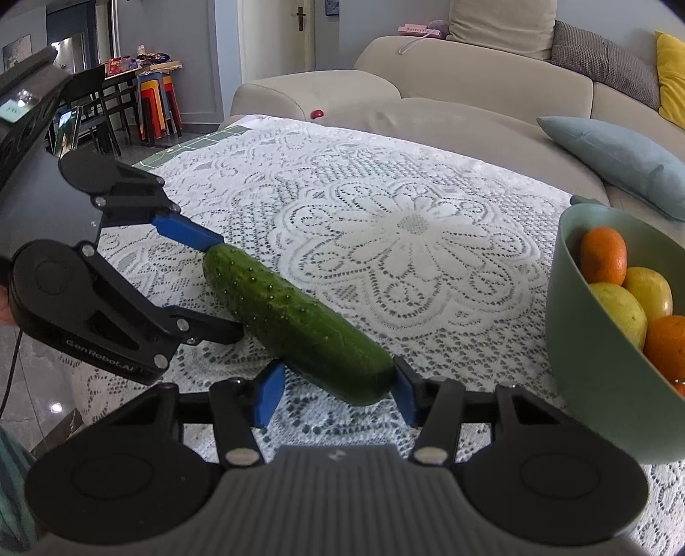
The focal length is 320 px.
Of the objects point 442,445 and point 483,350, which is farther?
point 483,350

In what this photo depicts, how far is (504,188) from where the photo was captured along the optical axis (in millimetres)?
381

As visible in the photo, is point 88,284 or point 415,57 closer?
point 88,284

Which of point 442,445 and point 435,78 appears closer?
point 442,445

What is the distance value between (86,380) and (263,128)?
0.583m

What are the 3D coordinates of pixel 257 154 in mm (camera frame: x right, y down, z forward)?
(-127, -213, 468)

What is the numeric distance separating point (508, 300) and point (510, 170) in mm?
361

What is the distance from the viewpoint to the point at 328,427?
0.502ft

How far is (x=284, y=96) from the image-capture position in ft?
2.483

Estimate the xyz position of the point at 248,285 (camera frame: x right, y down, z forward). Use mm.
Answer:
(-45, -2, 158)

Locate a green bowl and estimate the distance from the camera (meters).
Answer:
(591, 364), 0.109 meters

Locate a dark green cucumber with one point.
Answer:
[296, 321]

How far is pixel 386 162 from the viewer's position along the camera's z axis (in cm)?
43.1

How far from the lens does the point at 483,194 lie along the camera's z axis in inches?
14.22

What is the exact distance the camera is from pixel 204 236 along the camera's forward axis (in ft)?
0.692

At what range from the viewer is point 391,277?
0.785ft

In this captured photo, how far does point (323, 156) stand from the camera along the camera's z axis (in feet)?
1.461

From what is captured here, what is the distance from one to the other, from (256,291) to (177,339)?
4.7 centimetres

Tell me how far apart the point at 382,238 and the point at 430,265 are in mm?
52
